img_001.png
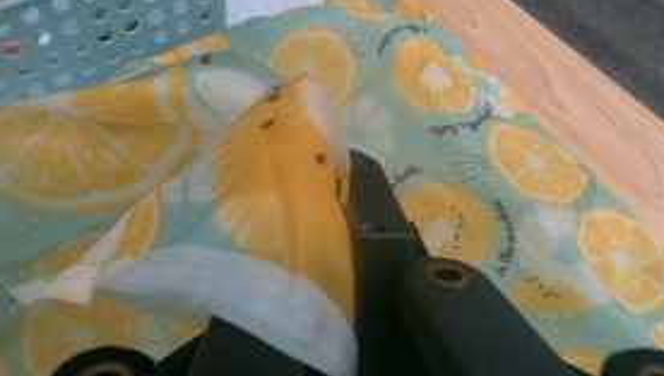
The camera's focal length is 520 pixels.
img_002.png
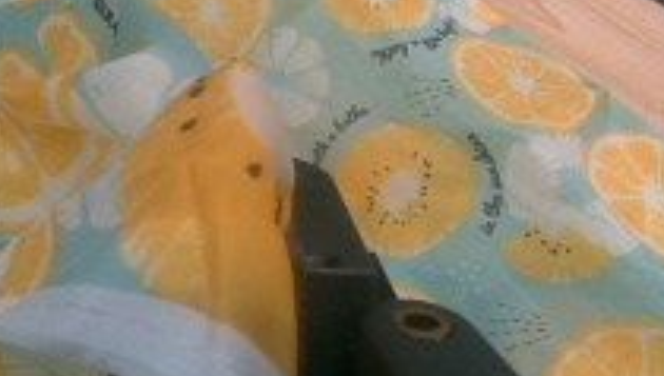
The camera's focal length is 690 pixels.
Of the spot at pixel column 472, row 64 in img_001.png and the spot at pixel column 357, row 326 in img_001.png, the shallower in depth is the spot at pixel column 357, row 326 in img_001.png.
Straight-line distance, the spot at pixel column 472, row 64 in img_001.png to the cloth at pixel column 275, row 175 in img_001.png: 0.23m.
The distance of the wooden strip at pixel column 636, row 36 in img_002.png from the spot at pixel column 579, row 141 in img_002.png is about 0.12m.
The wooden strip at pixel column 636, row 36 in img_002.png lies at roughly 0.34m from the camera.
